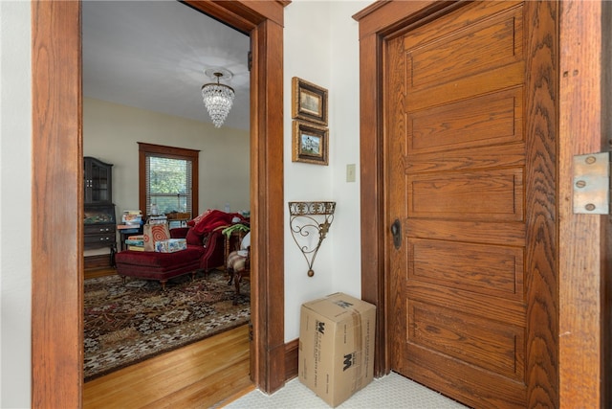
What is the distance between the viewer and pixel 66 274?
1.04 meters

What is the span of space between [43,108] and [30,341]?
0.80 m

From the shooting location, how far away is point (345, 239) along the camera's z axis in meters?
1.89

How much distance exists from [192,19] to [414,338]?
10.2 ft

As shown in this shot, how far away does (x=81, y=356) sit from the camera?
1.09m

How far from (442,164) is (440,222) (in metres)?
0.32

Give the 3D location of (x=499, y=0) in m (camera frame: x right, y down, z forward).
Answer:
(0.91, -0.95, 1.34)

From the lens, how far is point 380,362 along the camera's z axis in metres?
1.71

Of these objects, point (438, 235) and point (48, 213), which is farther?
point (438, 235)

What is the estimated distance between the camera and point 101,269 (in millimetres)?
4605

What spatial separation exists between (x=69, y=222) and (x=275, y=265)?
961mm

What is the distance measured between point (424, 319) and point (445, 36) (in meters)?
1.55

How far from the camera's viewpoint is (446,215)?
154 cm

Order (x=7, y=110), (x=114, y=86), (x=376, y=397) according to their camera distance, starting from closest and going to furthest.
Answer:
1. (x=7, y=110)
2. (x=376, y=397)
3. (x=114, y=86)

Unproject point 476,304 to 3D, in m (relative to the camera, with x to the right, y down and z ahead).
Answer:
(0.86, 0.50, 1.43)

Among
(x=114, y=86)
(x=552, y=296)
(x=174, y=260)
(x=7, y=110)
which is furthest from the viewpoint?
(x=114, y=86)

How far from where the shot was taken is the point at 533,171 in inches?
48.9

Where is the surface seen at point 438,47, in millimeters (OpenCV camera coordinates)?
(718, -851, 1551)

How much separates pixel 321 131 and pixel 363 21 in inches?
27.5

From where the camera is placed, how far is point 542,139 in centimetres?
121

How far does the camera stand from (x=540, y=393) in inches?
48.2

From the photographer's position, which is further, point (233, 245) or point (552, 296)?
point (233, 245)

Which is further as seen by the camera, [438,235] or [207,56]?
[207,56]
